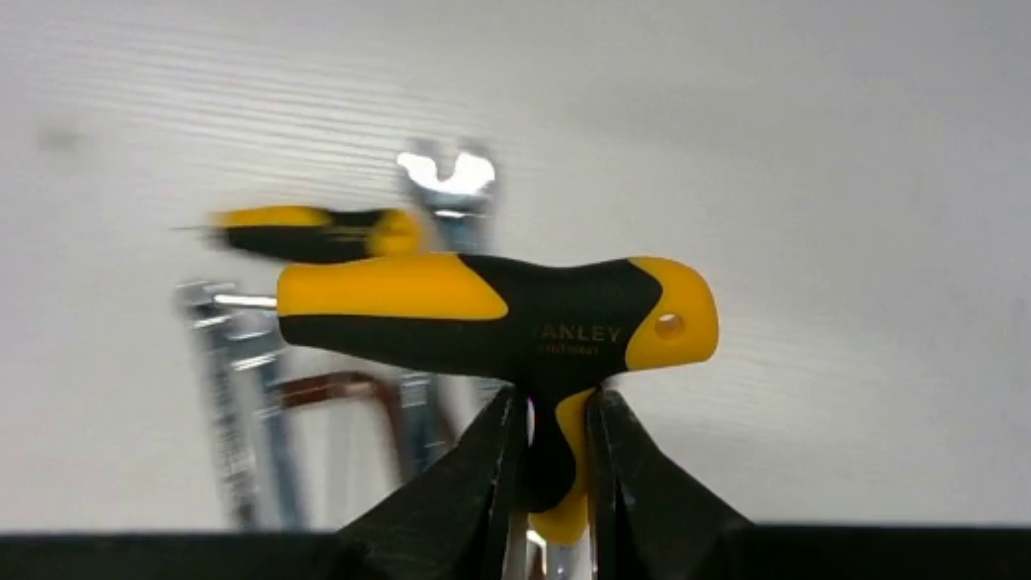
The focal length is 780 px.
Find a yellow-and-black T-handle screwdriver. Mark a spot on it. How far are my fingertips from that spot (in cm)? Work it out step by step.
Where the fingertips would meet: at (557, 405), depth ≈ 14.9 cm
Yellow-and-black T-handle screwdriver: at (293, 234), depth ≈ 30.9 cm
Ahead = object depth - fingertip depth = 30.9 - 14.9 = 16.0 cm
Right of the fingertips ≈ -10.4 cm
Down from the fingertips ≈ -4.5 cm
Total distance = √(ahead² + right² + down²) = √(16.0² + (-10.4)² + (-4.5)²) = 19.6 cm
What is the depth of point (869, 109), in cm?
32.4
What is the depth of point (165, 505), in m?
0.307
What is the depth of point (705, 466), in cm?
31.1
